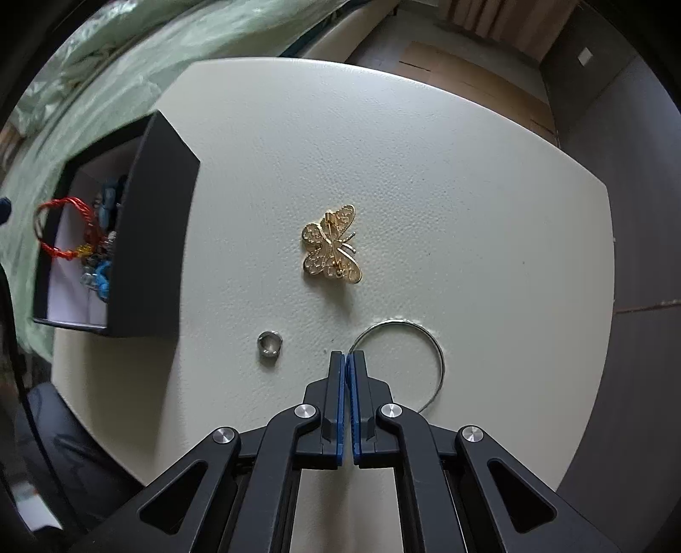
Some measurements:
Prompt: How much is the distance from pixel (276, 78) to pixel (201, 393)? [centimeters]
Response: 22.7 cm

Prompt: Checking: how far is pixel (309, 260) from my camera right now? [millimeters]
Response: 130 mm

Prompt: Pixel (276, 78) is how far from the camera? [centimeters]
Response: 15.0 cm

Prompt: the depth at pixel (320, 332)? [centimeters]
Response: 12.6 cm

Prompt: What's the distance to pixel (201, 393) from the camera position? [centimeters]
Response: 12.2 cm

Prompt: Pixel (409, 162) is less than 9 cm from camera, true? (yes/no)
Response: No

